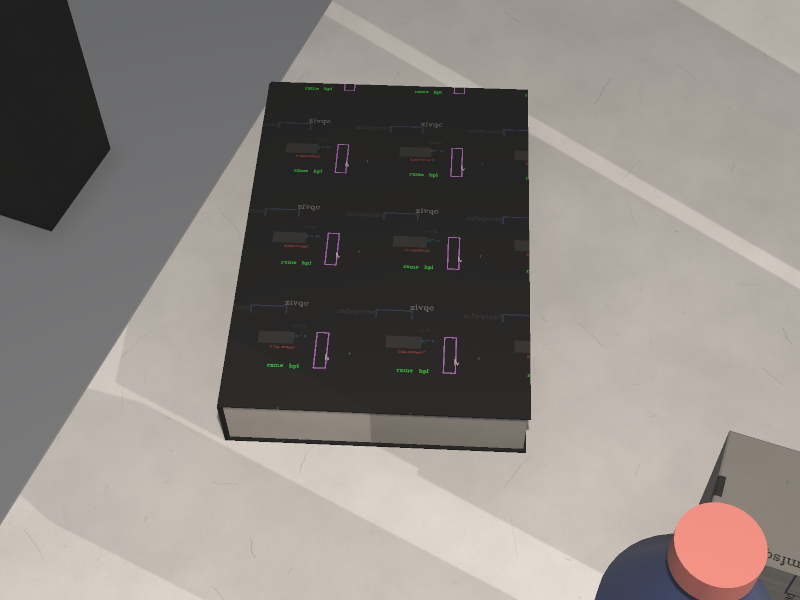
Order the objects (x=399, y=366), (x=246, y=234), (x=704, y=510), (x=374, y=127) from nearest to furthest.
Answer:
(x=704, y=510), (x=399, y=366), (x=246, y=234), (x=374, y=127)

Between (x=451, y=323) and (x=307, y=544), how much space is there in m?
0.138

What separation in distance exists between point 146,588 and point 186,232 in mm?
226

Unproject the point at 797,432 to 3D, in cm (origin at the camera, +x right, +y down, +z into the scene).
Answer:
(21.3, 7.1, 66.0)

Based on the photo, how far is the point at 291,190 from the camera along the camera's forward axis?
2.348 feet

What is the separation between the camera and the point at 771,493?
1.816ft

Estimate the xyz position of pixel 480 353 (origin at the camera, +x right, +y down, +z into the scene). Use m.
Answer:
(0.042, 0.028, 0.649)

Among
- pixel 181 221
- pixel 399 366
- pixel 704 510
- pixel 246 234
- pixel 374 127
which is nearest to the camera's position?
pixel 704 510

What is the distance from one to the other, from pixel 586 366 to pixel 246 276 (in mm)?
195

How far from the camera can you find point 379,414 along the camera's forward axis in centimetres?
63.3

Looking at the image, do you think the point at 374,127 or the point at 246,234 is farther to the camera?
the point at 374,127

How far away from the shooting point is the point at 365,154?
2.400 feet

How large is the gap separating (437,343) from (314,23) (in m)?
1.416

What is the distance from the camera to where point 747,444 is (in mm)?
568

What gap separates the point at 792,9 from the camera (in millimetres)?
855

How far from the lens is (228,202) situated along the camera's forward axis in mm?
757

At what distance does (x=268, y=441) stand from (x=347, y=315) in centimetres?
7.9

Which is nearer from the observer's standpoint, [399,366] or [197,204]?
[399,366]

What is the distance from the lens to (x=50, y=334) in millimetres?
1632

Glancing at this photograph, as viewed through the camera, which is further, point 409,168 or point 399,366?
point 409,168

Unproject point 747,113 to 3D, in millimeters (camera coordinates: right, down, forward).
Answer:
(225, -121, 797)

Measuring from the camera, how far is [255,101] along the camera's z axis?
1.879 metres

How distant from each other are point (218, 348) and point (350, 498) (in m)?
0.121
